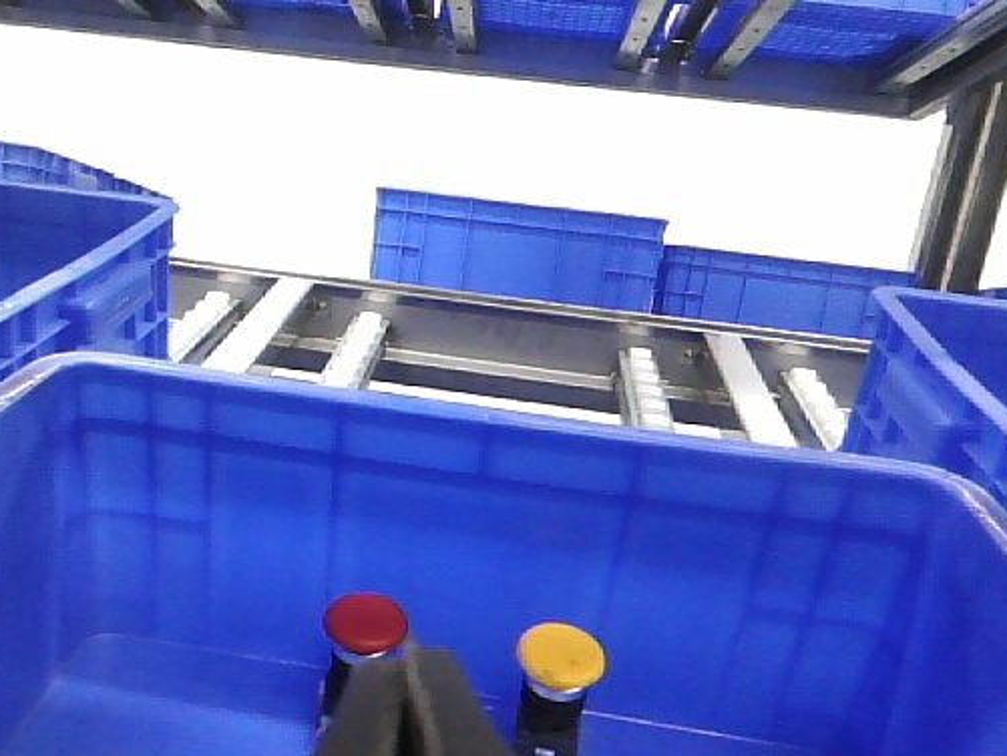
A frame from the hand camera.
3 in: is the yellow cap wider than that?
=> no
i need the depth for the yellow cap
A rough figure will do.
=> Estimated at 17 in.
